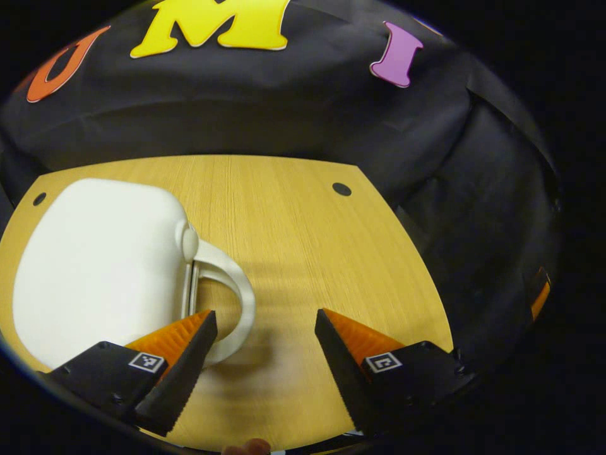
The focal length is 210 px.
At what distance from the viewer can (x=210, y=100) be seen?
1.138 feet

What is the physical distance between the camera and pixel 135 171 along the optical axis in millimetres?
379

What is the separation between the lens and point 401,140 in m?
0.603

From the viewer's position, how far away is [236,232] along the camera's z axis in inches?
14.64

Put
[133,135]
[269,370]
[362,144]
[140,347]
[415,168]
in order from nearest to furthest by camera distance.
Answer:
[140,347], [269,370], [133,135], [362,144], [415,168]

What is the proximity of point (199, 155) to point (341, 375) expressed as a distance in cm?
60.4

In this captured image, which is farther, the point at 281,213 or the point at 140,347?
the point at 281,213

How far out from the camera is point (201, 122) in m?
0.392

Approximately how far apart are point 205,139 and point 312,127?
29.6cm

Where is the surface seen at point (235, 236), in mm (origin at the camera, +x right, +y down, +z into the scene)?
(-126, 20, 366)

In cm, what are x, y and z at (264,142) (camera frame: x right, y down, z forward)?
(-10.0, -26.9, 51.0)

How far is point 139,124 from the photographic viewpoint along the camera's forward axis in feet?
1.034

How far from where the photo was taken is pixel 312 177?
566 millimetres

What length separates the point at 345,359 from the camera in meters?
0.086

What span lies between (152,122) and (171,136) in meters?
0.075

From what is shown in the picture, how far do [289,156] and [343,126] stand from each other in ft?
0.639

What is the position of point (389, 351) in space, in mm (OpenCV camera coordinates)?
(51, 75, 84)

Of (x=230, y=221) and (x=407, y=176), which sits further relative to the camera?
(x=407, y=176)

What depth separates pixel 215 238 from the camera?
34.9cm

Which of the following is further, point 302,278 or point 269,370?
point 302,278

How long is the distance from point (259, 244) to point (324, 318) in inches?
10.20

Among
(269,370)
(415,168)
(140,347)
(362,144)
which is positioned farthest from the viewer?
(415,168)

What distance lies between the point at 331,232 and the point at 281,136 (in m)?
0.325
